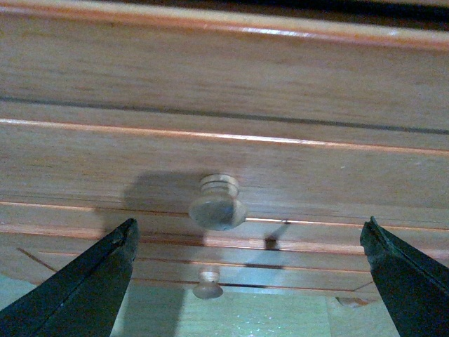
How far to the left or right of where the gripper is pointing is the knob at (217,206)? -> Measured sideways from the fingers, the position of the knob at (217,206) is 11 millimetres to the left.
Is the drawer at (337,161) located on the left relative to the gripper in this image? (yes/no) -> No
